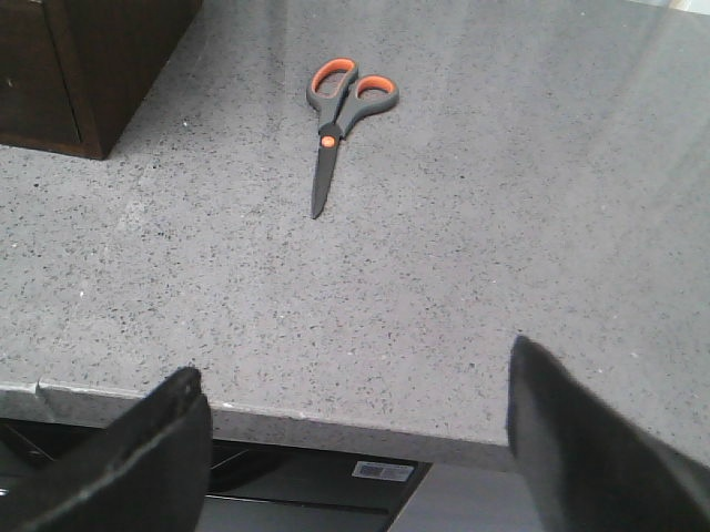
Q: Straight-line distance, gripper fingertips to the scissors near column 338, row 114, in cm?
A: approx. 37.2 centimeters
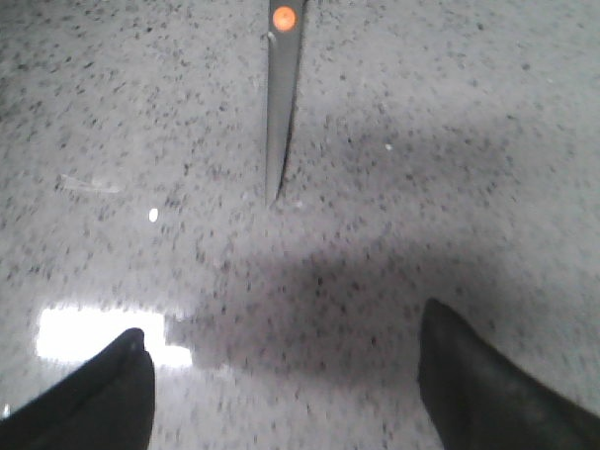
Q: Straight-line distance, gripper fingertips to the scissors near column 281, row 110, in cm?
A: approx. 13.1 centimeters
